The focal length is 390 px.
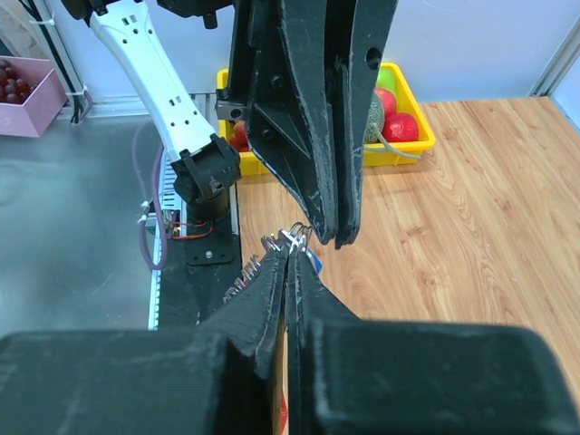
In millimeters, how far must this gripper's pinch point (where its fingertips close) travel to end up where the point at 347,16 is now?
107

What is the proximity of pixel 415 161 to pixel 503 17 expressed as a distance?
34.6 cm

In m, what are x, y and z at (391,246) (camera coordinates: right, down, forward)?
(0.160, 0.047, 0.618)

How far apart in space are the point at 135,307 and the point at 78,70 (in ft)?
1.60

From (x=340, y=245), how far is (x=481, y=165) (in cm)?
65.9

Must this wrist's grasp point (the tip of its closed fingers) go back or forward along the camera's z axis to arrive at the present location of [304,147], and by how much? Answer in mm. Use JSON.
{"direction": "forward", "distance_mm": 34}

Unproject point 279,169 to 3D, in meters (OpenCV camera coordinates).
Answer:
(-0.005, -0.025, 0.200)

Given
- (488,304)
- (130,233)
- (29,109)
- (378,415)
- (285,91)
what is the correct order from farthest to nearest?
(29,109)
(130,233)
(488,304)
(285,91)
(378,415)

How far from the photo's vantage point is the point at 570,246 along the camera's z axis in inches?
24.98

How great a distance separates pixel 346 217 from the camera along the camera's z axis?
0.17m

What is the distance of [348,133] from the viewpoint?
166 mm

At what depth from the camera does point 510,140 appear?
77.9cm

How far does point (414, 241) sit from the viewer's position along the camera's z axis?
24.65 inches

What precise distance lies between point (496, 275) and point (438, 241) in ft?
0.32

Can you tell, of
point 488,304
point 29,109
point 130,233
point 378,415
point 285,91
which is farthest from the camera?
point 29,109

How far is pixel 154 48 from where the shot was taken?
0.47m

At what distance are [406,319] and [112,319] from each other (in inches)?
15.98

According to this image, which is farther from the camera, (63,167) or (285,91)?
(63,167)

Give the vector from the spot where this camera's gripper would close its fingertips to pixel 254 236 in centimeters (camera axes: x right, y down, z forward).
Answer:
(-4.9, 1.2, 46.8)

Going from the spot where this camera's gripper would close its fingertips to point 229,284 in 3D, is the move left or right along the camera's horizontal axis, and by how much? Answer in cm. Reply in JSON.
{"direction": "left", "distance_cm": 8.0}

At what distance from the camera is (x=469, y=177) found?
71.4 centimetres

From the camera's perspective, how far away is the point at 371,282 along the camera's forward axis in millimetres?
580

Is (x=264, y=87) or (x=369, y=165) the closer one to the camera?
(x=264, y=87)

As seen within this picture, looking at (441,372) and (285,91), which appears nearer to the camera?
(441,372)

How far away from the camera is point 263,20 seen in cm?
17.2

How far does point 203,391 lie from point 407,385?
0.055 ft

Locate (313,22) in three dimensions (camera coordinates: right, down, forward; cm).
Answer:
(0.9, -7.9, 15.6)
